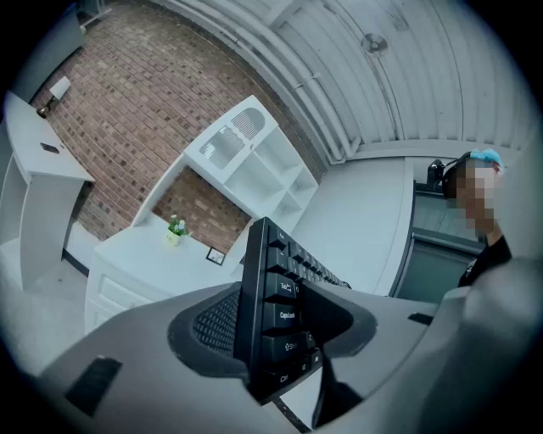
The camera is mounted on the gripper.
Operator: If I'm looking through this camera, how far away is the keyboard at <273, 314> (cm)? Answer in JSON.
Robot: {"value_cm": 8.4}
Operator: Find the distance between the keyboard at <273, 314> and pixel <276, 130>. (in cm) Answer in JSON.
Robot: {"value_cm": 112.6}
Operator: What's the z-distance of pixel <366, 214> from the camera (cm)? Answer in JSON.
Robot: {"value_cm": 106.1}
